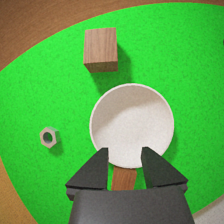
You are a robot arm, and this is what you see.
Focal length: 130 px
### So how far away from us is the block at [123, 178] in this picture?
19.6 centimetres

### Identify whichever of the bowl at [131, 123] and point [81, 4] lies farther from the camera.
Point [81, 4]

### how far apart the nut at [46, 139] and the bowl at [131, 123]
18.2 centimetres

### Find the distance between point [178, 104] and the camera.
23.7 centimetres

